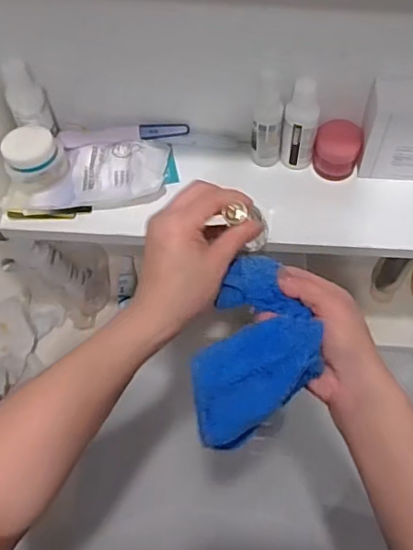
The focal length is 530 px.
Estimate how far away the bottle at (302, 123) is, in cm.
52.0
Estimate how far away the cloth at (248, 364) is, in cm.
37.8
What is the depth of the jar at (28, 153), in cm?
52.0
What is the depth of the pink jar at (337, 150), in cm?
54.5
